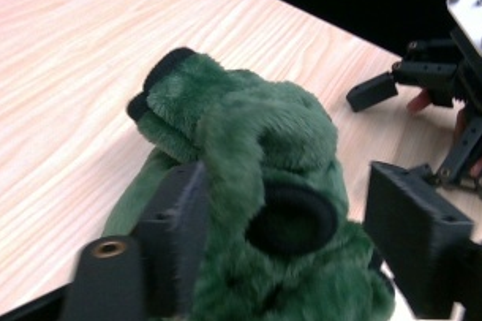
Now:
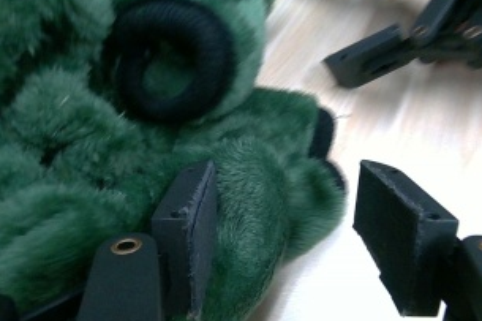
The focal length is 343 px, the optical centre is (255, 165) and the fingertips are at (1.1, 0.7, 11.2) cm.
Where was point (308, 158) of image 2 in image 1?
[368, 270]
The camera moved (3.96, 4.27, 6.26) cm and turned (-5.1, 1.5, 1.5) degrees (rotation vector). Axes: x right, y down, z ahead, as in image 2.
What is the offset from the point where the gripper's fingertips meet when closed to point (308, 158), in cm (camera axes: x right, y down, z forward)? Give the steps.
Same point in image 1: (368, 270)
Lens distortion: small
With the camera's turn undone = (368, 270) rotated by (5.1, -1.5, -1.5) degrees = (358, 234)
Parallax in y = 234 - 158 = 76 px
Pixels from centre = 234 - 165 = 69 px
Depth = (focal length * move down - pixels from centre * move ahead) / parallax = (343 * 4.27 - 69 * 6.26) / 76 = (1464.61 - 431.94) / 76 = 1032.67 / 76 = 13.6 cm
Right of the camera = (x - centre x) * depth / focal length = (308 - 255) * 13.6 / 343 = 2.1 cm
Down from the camera = (y - centre y) * depth / focal length = (158 - 165) * 13.6 / 343 = -0.3 cm
Offset = (right, down, depth) - fingertips = (2.1, -0.3, 13.6) - (1.1, 0.7, 11.2) = (1.0, -1.0, 2.4) cm
Between the fingers? no
